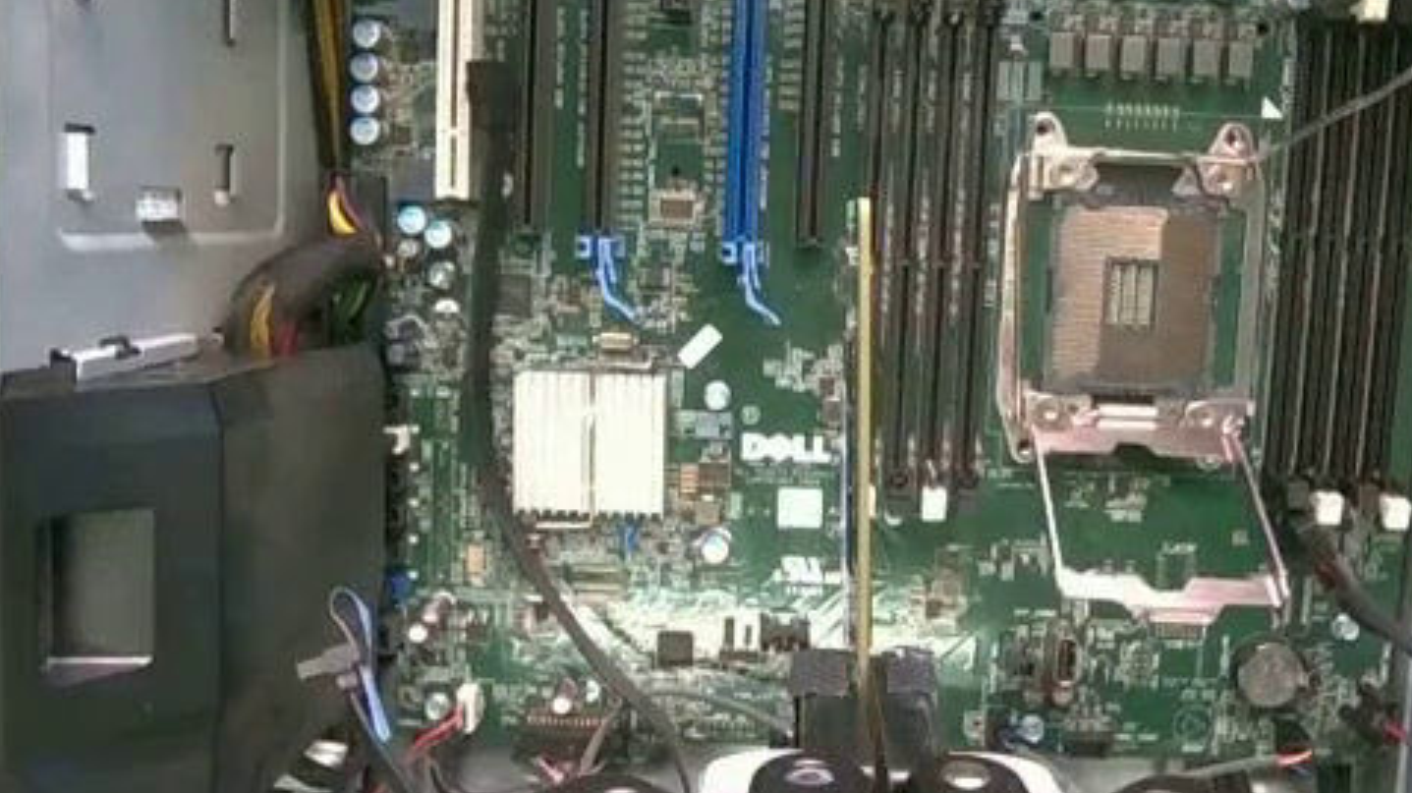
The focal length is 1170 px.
**Question:** To make space for a caption beside the heatsink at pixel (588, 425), away from the cpu socket, should the image be padded on the left or right edge? Return JSON.
**Answer:** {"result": "left"}

**Question:** Trading the positions of the heatsink and the cpu socket, which of them, the cpu socket or the heatsink, moves to the left? Return JSON.
**Answer:** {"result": "the cpu socket"}

